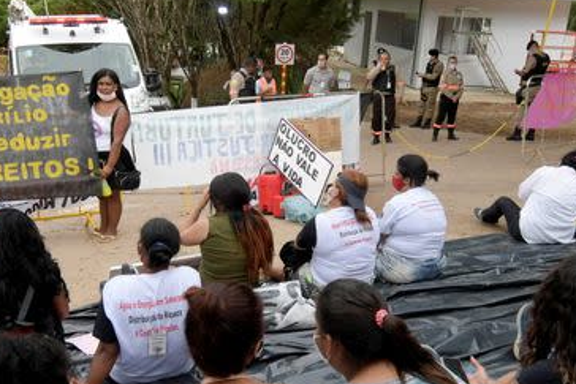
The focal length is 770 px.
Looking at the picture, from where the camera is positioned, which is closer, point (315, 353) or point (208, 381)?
point (208, 381)

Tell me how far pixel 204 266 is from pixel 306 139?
3352 millimetres

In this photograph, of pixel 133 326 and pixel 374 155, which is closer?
pixel 133 326

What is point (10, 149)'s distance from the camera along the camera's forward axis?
7.25 meters

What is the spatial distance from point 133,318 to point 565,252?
4.52 meters

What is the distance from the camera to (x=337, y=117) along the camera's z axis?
936cm

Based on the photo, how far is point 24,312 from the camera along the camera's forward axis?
3.79m

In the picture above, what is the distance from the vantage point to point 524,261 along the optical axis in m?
6.83

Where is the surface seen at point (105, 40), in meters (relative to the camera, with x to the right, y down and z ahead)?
(-2.93, -2.41, 12.54)

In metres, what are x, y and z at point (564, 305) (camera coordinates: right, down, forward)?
(0.98, 0.41, 2.74)

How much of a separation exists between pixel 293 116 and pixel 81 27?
5126 mm

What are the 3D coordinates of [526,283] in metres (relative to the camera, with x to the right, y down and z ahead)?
(1.91, 0.74, 6.17)

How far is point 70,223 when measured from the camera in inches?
339

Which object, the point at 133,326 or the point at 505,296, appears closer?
the point at 133,326

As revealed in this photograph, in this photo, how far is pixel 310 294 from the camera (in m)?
5.70

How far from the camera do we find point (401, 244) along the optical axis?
6.08 m

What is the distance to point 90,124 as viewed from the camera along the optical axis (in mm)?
7421

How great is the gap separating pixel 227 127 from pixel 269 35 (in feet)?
47.5

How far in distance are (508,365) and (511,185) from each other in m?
6.67

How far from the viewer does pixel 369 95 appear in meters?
15.6

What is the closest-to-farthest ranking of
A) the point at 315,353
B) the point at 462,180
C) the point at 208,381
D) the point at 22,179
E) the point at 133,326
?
the point at 208,381 → the point at 133,326 → the point at 315,353 → the point at 22,179 → the point at 462,180

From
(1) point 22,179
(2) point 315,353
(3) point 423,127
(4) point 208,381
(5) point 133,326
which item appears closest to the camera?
(4) point 208,381

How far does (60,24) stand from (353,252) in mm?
8687
